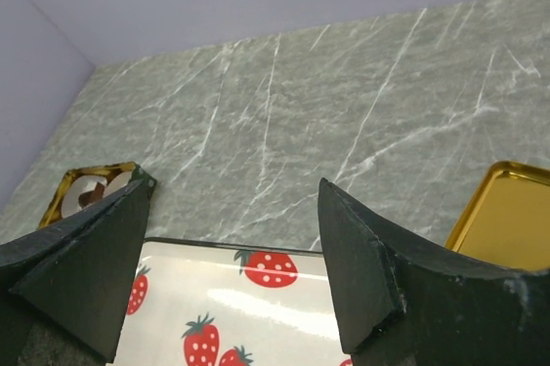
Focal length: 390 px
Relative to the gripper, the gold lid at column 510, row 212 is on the right.
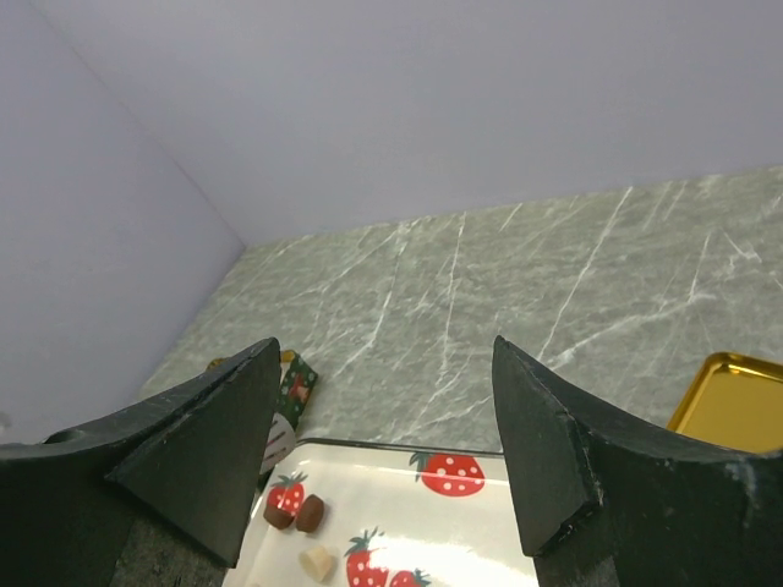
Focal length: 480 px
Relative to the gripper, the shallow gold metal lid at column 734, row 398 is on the right.
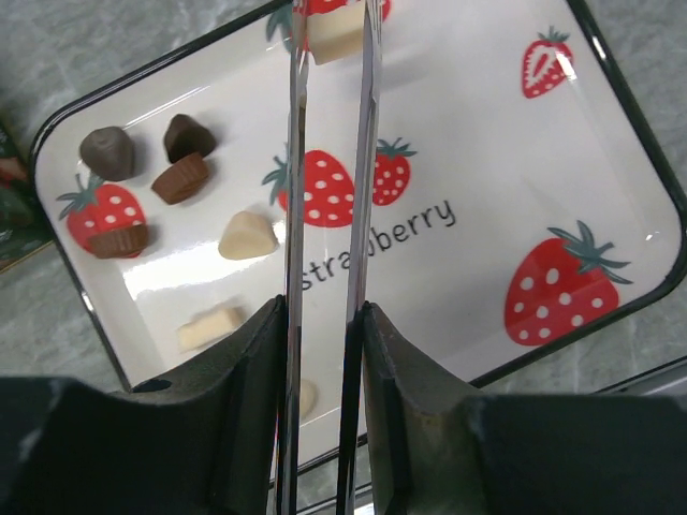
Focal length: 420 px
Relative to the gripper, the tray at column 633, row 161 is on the right.
